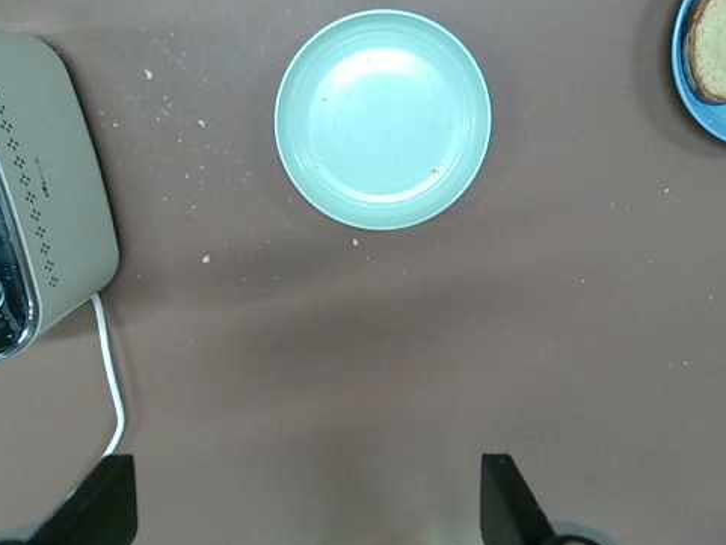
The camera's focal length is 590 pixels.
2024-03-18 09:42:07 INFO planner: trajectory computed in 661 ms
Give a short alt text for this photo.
Toaster, plates and bread on a crumby table

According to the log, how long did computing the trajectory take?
661 ms

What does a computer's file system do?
It organises how files are stored on a drive and found again later.

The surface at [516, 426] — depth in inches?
26 in

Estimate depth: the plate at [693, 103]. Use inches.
22 in

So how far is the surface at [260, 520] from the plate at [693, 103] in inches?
25 in

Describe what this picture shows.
A toaster with a white cord, an empty light green plate and part of a blue plate with bread on it sit on a crumb-strewn brownish-grey surface, with two dark gripper fingers at the bottom edge.

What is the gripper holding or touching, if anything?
Nothing that can be seen

